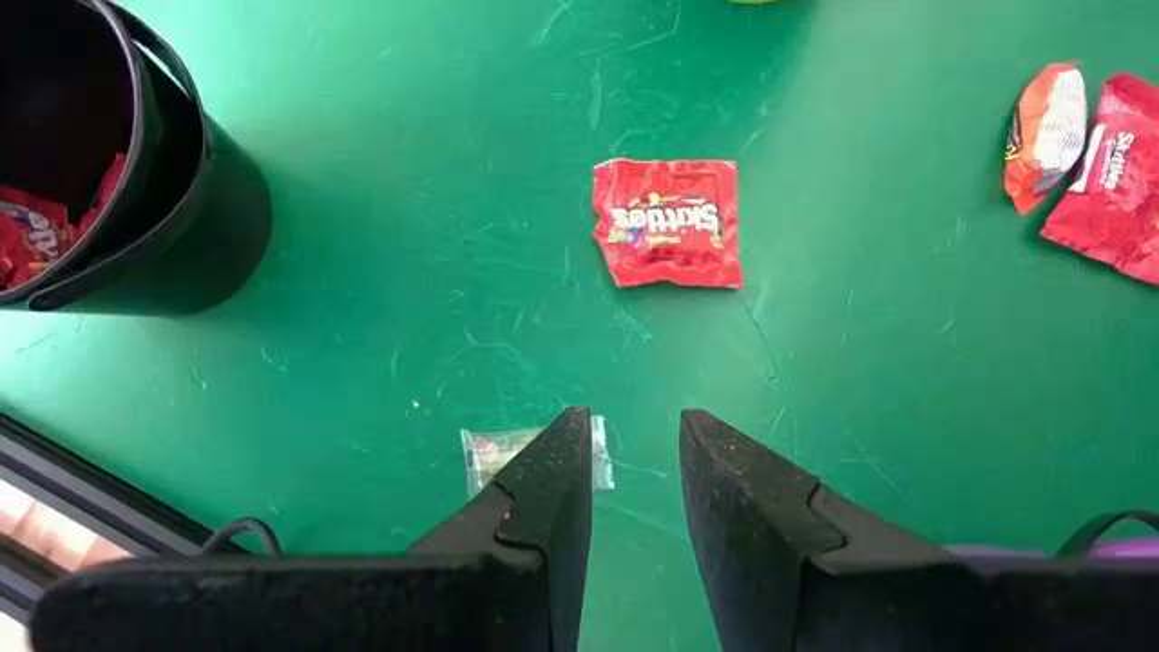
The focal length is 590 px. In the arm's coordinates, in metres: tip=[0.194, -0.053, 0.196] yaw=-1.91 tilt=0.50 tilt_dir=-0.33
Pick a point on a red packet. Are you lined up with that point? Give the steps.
Red packet: pixel (665, 200)
Where the gripper would land: (607, 426)
Gap right in the image ≈ 0.031 m
Gap up in the image ≈ 0.121 m
Image right, in the arm's axes = (cos(yaw), sin(yaw)) = (cos(-1.91), sin(-1.91)) = (-0.333, -0.943)
Image up, in the arm's axes = (-sin(yaw), cos(yaw)) = (0.943, -0.333)
Move = gap right · image right + gap up · image up = 0.031 · (-0.333, -0.943) + 0.121 · (0.943, -0.333) = (0.104, -0.070) m
Target = tip + move = (0.194, -0.053) + (0.104, -0.070) = (0.298, -0.123) m
Length of the move = √(0.104² + (-0.070)²) = 0.125 m
Lined up (within 0.02 m)? 0.125 ≥ 0.02, so no
